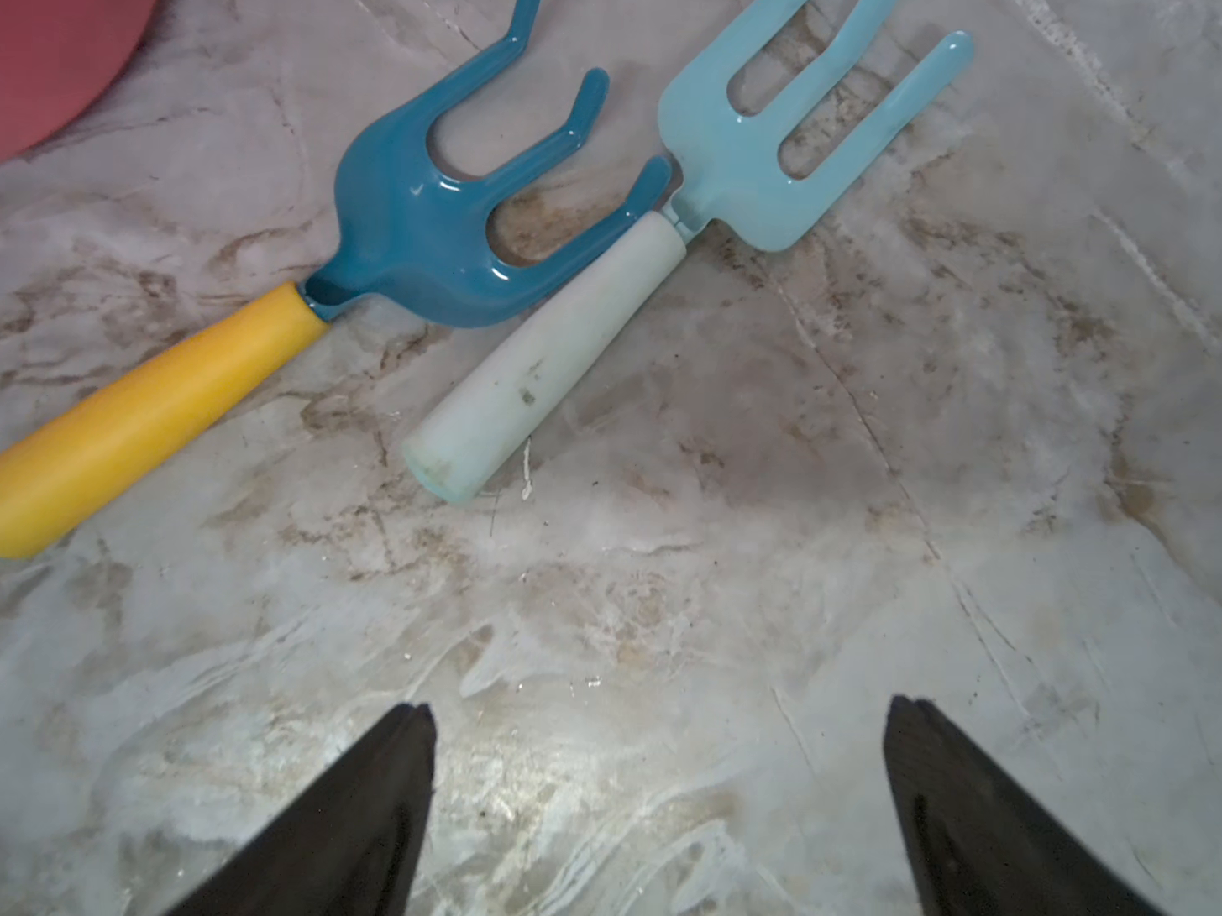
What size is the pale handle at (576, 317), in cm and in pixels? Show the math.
Real span ~ 10.1 cm
Endpoints: (424, 484), (667, 220)
Span in pixels = sqrt((667 - 424)**2 + (484 - 220)**2) = 359 px
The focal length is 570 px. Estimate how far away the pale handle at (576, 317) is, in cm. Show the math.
Distance = focal length * real span / span in pixels = 570 * 10.1 / 359 = 16.0 cm
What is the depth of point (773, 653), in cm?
18.9
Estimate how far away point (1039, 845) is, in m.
0.064
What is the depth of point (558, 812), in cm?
17.9
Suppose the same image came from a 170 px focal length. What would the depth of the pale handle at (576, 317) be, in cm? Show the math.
Distance = focal length * real span / span in pixels = 170 * 10.1 / 359 = 4.8 cm
